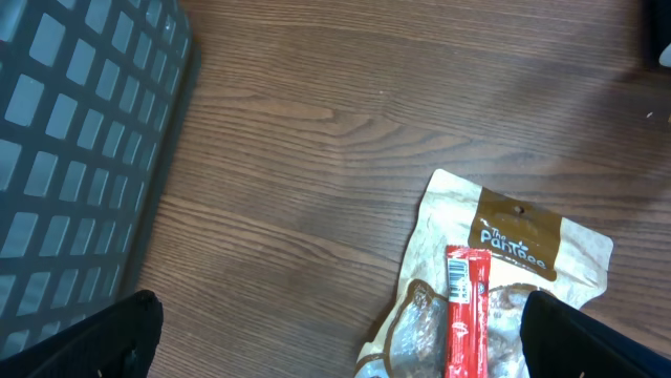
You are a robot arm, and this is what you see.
Would 100 mm of travel straight ahead put the fingertips further forward than the red stick at pixel (469, 261)?
[A] Yes
[B] No
[B]
Right or left? Which way must the red stick at pixel (469, 261) be moved for it to appear horizontally centred in the photo?
[A] left
[B] right
[A]
Is advancing the gripper 360 mm too little to take its fingertips up to the tan snack bag at pixel (550, 253)?
[A] No
[B] Yes
[A]
